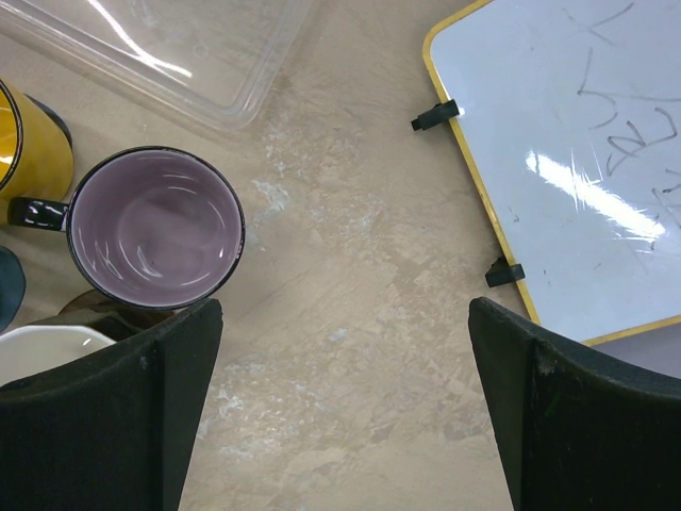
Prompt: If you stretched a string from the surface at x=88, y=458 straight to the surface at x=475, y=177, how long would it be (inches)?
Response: 13.2 in

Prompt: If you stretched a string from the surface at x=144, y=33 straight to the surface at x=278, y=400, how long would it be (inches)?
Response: 11.7 in

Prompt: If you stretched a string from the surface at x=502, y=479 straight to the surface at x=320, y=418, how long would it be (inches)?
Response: 7.7 in

